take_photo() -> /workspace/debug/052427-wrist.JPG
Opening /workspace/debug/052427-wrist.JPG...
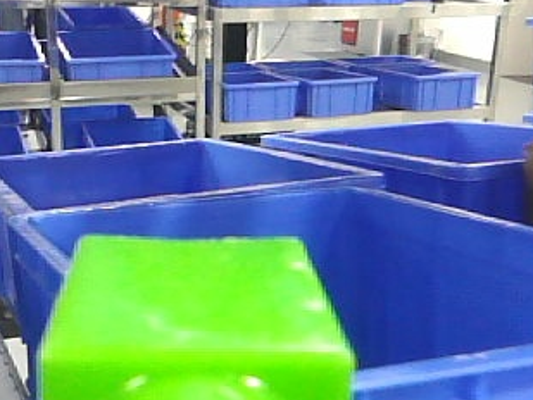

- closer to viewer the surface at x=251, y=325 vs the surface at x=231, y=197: the surface at x=251, y=325
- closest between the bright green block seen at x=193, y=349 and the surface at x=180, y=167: the bright green block seen at x=193, y=349
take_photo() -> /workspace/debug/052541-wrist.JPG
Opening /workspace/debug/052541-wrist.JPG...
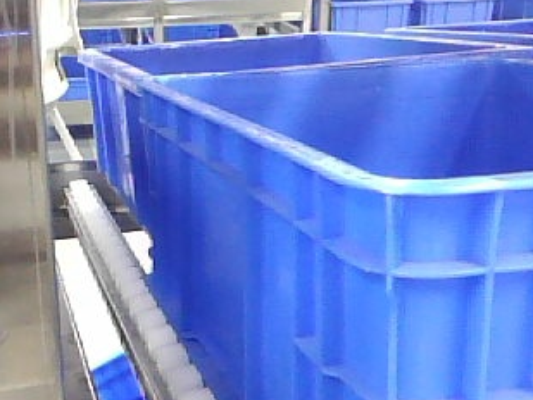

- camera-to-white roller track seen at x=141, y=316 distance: 60.3 cm
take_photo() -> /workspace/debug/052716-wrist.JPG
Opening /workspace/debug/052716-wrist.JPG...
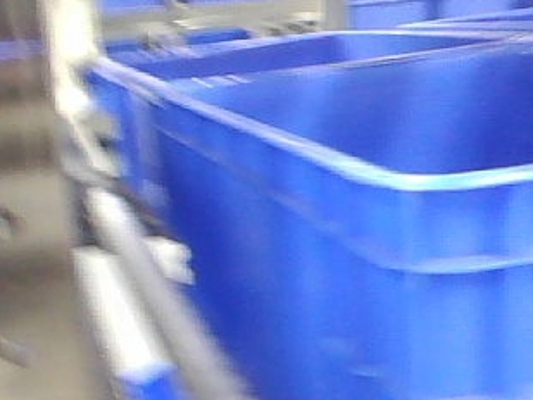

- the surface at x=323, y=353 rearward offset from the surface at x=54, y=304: 7.0 cm
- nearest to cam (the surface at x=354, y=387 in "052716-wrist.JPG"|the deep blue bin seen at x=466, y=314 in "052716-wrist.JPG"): the deep blue bin seen at x=466, y=314 in "052716-wrist.JPG"
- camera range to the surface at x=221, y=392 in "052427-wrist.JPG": 9.0 cm
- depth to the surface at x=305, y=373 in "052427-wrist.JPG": 9.4 cm
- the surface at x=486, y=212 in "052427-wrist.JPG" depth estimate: 88.7 cm
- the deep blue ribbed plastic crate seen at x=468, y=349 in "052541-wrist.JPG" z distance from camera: 29.9 cm
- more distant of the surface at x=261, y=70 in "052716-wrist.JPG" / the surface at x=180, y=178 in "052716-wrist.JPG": the surface at x=261, y=70 in "052716-wrist.JPG"
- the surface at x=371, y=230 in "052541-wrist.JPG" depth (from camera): 29.1 cm
